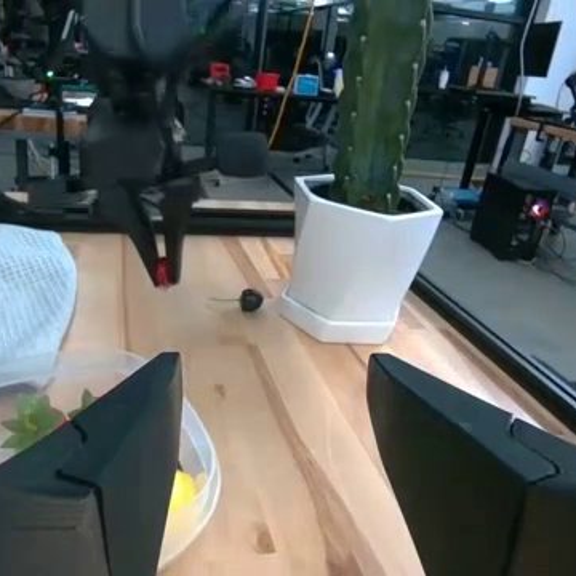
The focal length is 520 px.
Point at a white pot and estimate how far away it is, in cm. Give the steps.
Position in the image: (360, 248)
Opposite edges: (294, 254), (417, 270)
Apparent span = sqrt((417 - 294)**2 + (270 - 254)**2) = 124 px
Real span ~ 11.1 cm
Distance from the camera = focal length * real span / apparent span = 520 * 11.1 / 124 = 46.5 cm
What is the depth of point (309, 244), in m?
0.468
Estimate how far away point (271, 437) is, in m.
0.367
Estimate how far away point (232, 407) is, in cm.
39.2
